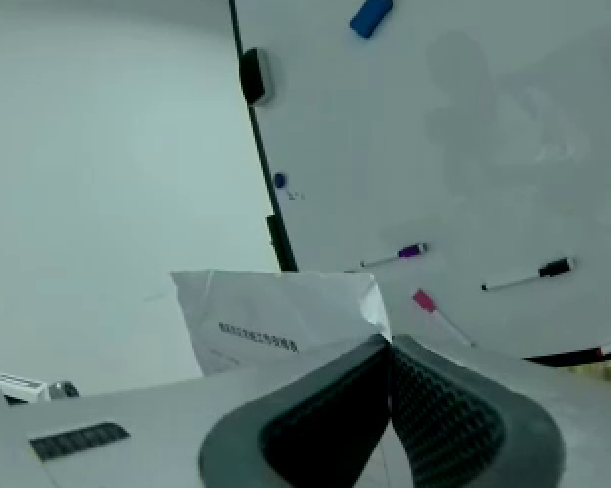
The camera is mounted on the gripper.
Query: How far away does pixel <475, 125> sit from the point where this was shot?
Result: 0.307 m
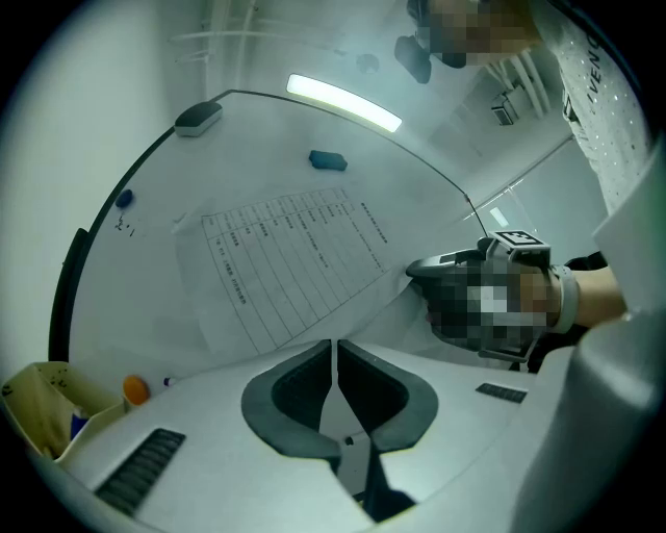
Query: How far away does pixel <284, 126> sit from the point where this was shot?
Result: 0.295 m
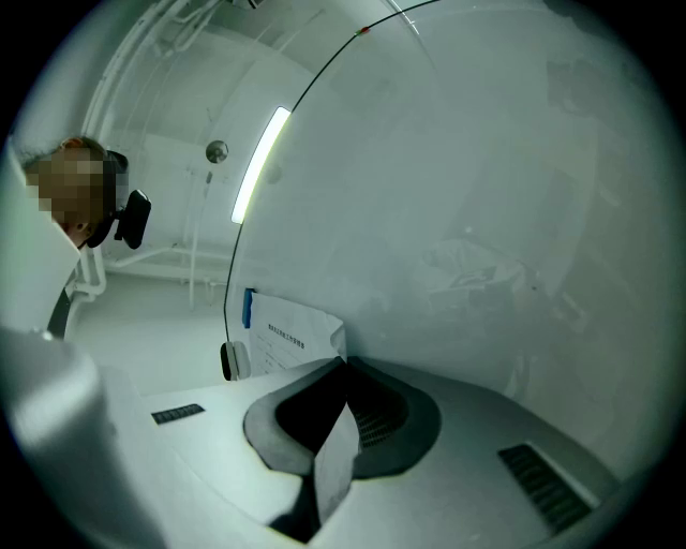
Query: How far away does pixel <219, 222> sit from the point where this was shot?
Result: 1.843 m
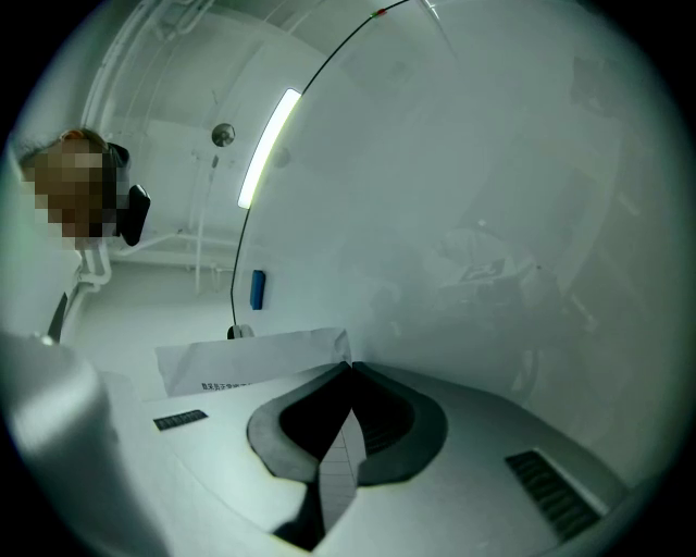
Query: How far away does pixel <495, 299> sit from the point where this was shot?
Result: 0.062 m
